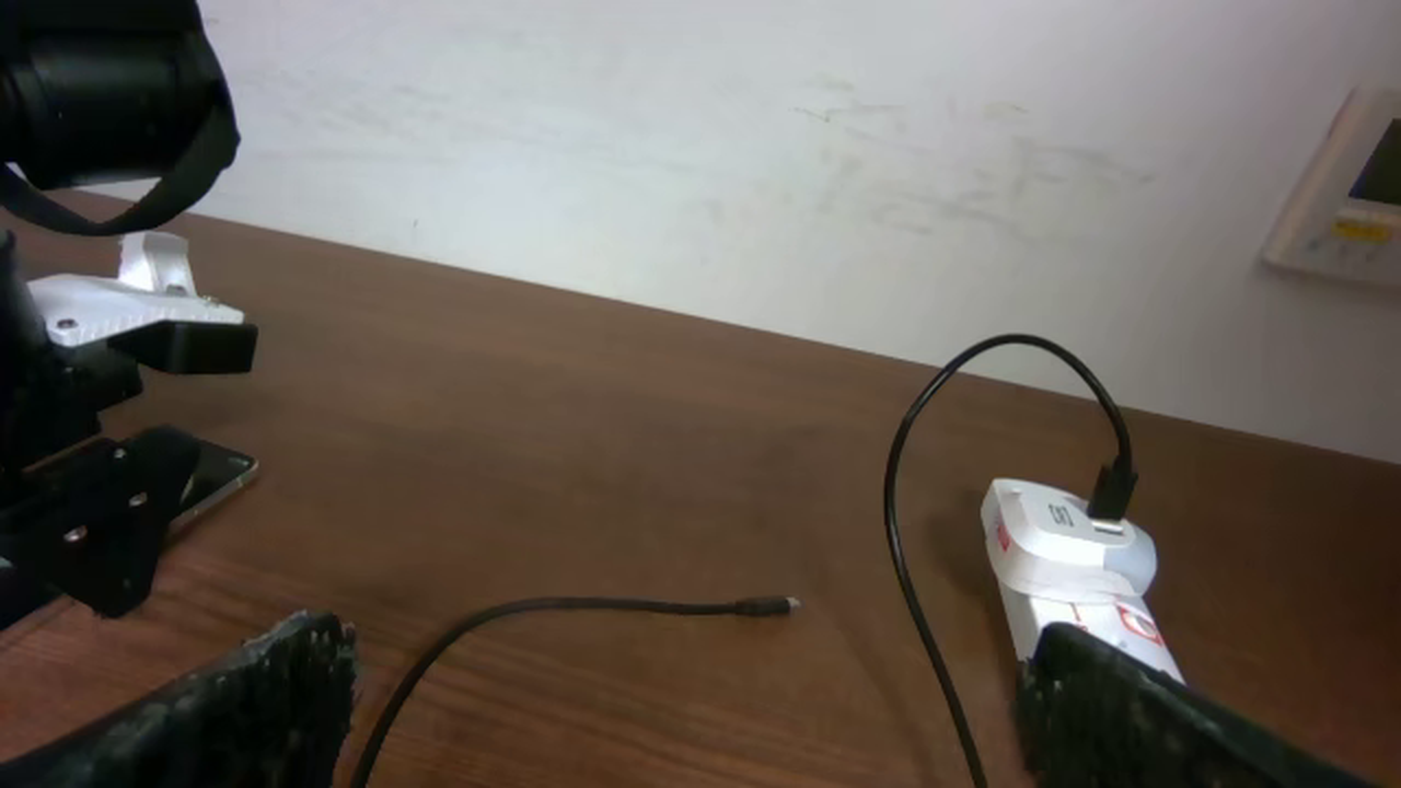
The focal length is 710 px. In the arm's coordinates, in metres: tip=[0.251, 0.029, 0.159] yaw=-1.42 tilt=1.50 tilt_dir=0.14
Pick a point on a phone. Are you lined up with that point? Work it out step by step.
Phone: pixel (226, 469)
Spot straight below the gripper: below the picture
Offset right in the picture ≈ -0.222 m
Offset up in the picture ≈ 0.231 m
Picture right, in the arm's axes = (cos(yaw), sin(yaw)) = (cos(-1.42), sin(-1.42)) = (0.150, -0.989)
Picture up, in the arm's axes = (-sin(yaw), cos(yaw)) = (0.989, 0.150)
Move = offset right × picture right + offset up × picture up = -0.222 × (0.150, -0.989) + 0.231 × (0.989, 0.150) = (0.195, 0.254) m
Target = tip + move = (0.251, 0.029) + (0.195, 0.254) = (0.446, 0.283) m
Distance to move = √(0.195² + 0.254²) = 0.320 m
Lined up (within 0.02 m)? 0.320 ≥ 0.02, so no
